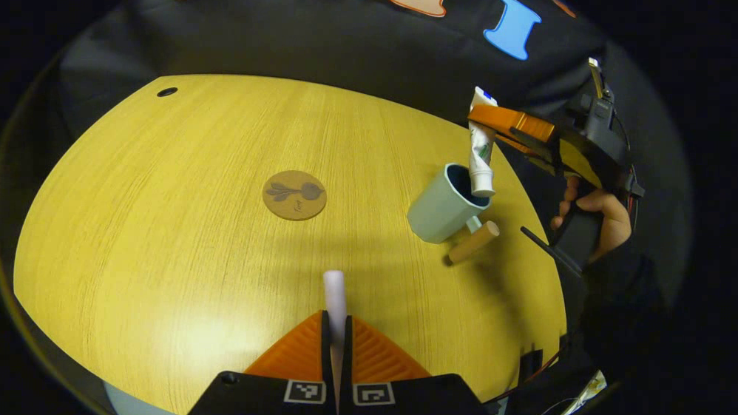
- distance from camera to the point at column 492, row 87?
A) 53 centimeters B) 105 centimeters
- A)
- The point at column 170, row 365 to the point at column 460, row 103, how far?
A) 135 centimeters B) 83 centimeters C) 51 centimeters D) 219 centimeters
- B)
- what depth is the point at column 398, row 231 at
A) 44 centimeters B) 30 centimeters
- B)
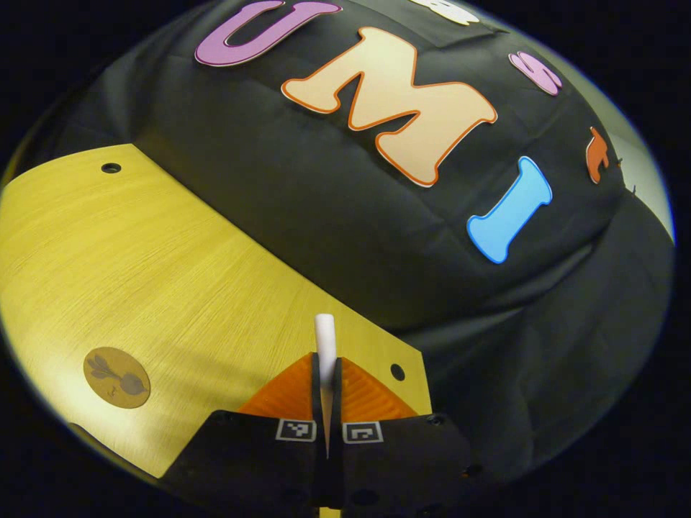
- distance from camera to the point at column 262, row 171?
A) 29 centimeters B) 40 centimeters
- B)
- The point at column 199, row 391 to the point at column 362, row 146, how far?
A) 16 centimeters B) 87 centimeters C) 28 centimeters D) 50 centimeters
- D)
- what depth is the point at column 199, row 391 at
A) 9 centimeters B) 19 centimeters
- B)
